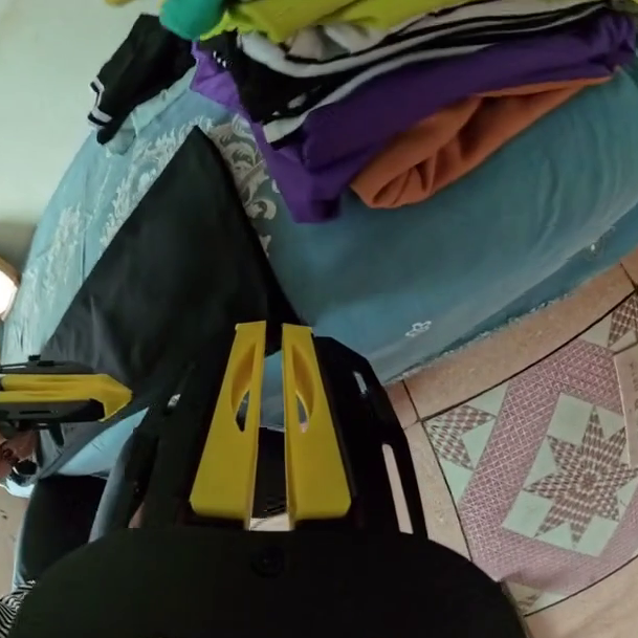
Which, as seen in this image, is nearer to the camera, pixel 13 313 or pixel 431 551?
pixel 431 551

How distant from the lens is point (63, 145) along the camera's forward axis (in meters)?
0.746

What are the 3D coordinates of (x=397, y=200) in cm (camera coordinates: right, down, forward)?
(5.8, -8.5, 20.4)

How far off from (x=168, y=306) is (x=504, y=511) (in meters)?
0.938

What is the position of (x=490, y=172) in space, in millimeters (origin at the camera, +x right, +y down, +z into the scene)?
(144, -119, 207)

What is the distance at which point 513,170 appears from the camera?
20.0 centimetres

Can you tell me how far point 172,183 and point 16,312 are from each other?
1344mm

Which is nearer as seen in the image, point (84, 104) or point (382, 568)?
point (382, 568)

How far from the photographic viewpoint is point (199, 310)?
28.9cm

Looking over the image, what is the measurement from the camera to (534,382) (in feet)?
2.228

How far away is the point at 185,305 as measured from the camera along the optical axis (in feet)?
0.986

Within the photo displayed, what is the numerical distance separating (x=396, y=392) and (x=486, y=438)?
293mm

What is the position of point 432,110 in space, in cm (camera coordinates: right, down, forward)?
(6.7, -11.5, 13.7)

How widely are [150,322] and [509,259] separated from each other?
0.397 metres

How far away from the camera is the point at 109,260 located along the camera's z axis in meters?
0.416

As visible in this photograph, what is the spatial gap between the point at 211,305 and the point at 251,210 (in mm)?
106

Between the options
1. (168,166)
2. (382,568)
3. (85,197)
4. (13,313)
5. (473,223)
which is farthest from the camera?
(13,313)

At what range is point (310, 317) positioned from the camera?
25.9cm

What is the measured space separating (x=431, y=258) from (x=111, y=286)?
17.78 inches

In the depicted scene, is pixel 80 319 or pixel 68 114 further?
pixel 68 114

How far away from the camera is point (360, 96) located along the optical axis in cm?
13.3

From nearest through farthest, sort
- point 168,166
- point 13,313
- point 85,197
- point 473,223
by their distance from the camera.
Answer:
point 473,223 → point 168,166 → point 85,197 → point 13,313

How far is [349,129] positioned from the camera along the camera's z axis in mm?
145
